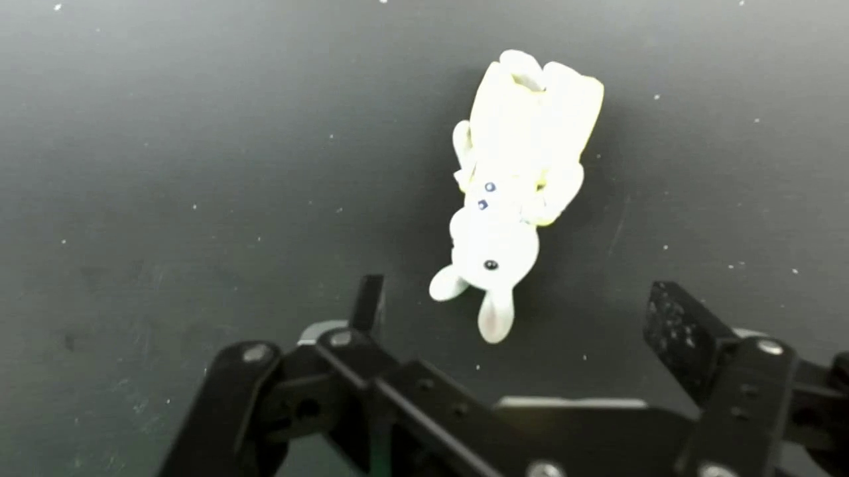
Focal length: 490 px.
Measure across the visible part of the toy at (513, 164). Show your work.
Real size ≈ 9.7 cm
Edge pixels: (447, 300), (563, 65)
Size in the image = sqrt((563 - 447)^2 + (300 - 65)^2) = 262 px
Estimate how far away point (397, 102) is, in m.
0.18
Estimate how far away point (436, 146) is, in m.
0.18
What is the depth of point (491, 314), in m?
0.18
